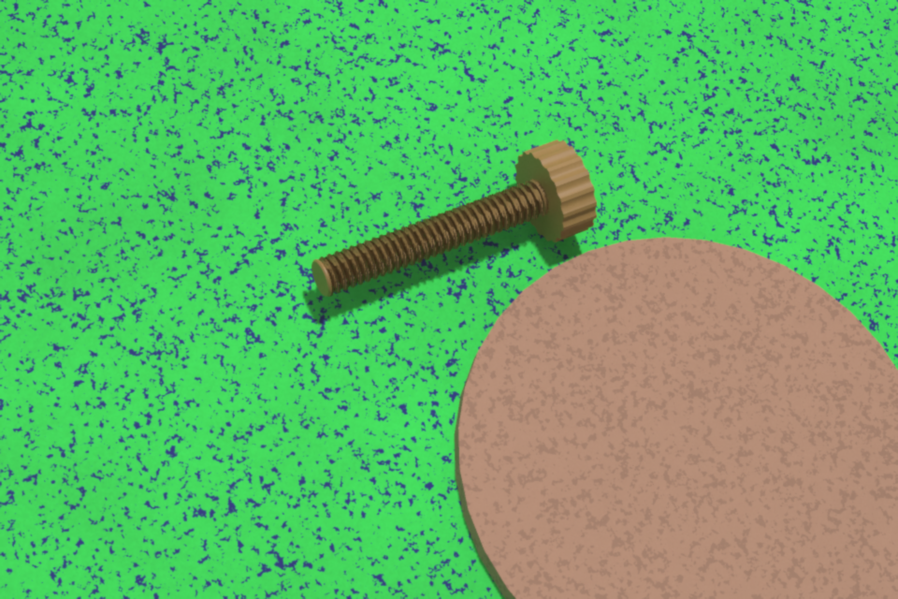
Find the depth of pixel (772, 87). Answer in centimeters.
Approx. 55.7cm
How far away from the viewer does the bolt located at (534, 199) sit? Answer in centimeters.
Approx. 51.9cm
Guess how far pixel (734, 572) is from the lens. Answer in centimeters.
Approx. 50.4cm
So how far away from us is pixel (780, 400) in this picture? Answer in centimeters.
Approx. 52.2cm
